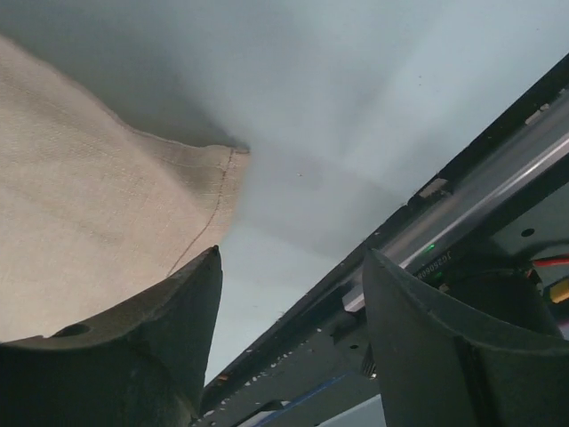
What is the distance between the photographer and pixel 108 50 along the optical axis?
0.424ft

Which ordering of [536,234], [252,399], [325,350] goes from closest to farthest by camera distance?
[536,234] < [325,350] < [252,399]

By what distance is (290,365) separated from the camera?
0.303 metres

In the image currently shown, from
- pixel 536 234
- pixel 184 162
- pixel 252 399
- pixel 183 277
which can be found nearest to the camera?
pixel 183 277

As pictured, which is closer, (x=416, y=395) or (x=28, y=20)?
(x=416, y=395)

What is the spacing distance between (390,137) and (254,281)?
0.117m

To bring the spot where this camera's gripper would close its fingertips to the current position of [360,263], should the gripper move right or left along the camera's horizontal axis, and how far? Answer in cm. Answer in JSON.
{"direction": "right", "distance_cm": 4.1}

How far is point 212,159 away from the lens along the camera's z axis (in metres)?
0.162

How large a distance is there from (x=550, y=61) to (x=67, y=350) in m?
0.165

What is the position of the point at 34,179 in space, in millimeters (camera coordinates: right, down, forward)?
(-108, -15, 168)

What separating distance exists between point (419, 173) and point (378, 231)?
0.150 feet

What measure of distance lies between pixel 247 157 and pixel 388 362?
96 millimetres

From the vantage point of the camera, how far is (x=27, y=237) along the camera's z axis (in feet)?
0.638

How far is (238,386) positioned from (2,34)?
301 mm

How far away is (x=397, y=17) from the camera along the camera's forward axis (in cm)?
12.3

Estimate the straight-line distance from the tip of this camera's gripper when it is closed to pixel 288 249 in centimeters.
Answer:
5.7

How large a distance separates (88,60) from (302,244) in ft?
0.410

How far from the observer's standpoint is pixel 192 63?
13.3 cm

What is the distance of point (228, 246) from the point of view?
20.4 centimetres

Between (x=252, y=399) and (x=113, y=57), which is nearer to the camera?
(x=113, y=57)

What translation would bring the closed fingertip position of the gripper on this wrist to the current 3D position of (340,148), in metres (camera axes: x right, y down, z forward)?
(0.021, -0.044, 0.010)

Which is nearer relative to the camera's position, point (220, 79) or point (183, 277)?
point (183, 277)

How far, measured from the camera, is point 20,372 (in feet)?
0.147

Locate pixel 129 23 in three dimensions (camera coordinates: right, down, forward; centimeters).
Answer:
(-5.0, -6.1, 12.4)

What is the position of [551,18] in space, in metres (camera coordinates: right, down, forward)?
(0.088, -0.065, 0.123)

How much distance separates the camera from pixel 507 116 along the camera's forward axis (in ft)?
0.542

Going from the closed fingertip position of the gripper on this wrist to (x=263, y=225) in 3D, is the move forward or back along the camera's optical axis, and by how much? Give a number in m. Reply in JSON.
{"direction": "forward", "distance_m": 0.043}
